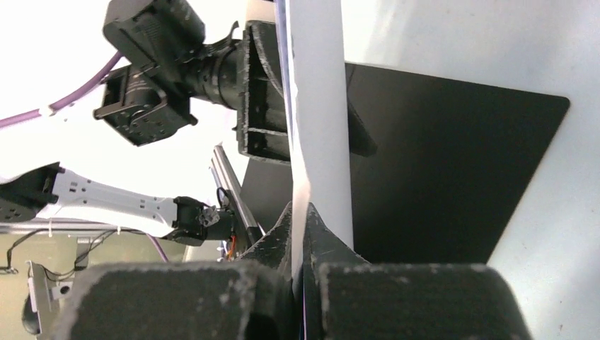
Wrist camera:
- Distance of point (421,72) from the lens?
(A) 18.4 centimetres
(B) 29.3 centimetres
(C) 46.6 centimetres
- (B)
- Quick one: depth of point (49,288)?
(A) 80.9 centimetres
(B) 153.5 centimetres
- (A)
- Need depth of point (143,143) from the camera.
(A) 58.9 centimetres
(B) 33.6 centimetres
(C) 181.3 centimetres
(D) 103.3 centimetres
- (B)
- Is point (186,40) more in the foreground than point (16,193)?
(A) No
(B) Yes
- (B)
- How far into the scene is point (489,188), counting from the camera?
(A) 8.8 centimetres
(B) 22.6 centimetres
(C) 14.1 centimetres
- (B)
- What's the range from the camera to point (102,117)?
(A) 29.4 centimetres
(B) 16.3 centimetres
(C) 9.1 centimetres
- (A)
